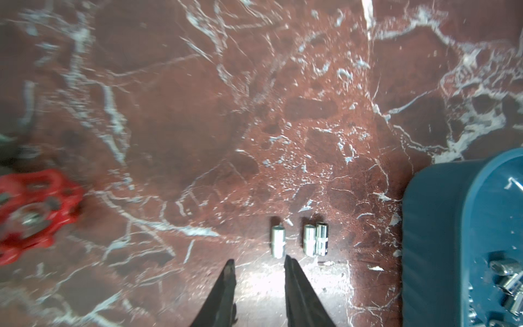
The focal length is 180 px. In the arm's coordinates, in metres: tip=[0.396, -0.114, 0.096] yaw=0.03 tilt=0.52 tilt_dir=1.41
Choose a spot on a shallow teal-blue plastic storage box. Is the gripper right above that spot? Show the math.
Shallow teal-blue plastic storage box: pixel (462, 198)
Spot straight below the gripper: (252, 223)
Gap right in the image ≈ 0.134 m
Gap up in the image ≈ 0.029 m
Image right, in the arm's axes = (cos(yaw), sin(yaw)) = (cos(0.03), sin(0.03)) = (1.000, 0.030)
Image up, in the arm's axes = (-sin(yaw), cos(yaw)) = (-0.030, 1.000)
Move = gap right × image right + gap up × image up = 0.134 × (1.000, 0.030) + 0.029 × (-0.030, 1.000) = (0.133, 0.033) m
Goal = tip + move = (0.396, -0.114) + (0.133, 0.033) = (0.529, -0.081) m
Distance to move = √(0.133² + 0.033²) = 0.137 m
Lined up (within 0.02 m)? 0.137 ≥ 0.02, so no
